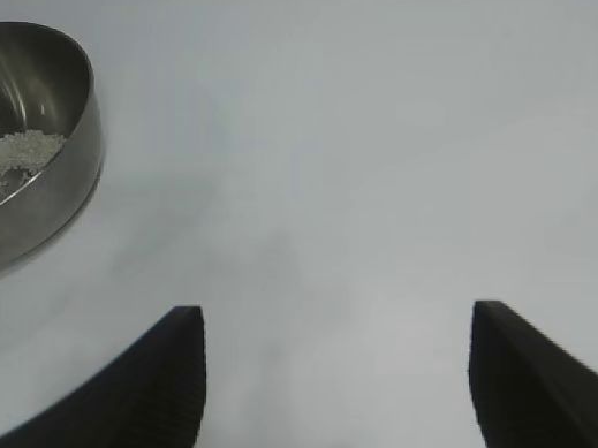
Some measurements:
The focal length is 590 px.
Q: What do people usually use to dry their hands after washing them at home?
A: A hand towel
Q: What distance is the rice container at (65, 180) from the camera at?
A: About 0.379 metres.
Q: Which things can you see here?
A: I can see a grey metal container with pale grains in it, a plain light surface, and two dark gripper fingers.
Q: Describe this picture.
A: A camera looks down at a mostly empty light surface, with a round metal container of pale grains partly in view at the upper left and two dark gripper fingers at the bottom.
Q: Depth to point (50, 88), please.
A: Approximately 0.472 metres.
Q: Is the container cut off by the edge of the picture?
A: Yes, it is only partly in view at the left edge.
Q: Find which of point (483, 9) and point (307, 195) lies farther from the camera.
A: Point (483, 9).
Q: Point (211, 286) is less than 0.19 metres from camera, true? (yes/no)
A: no
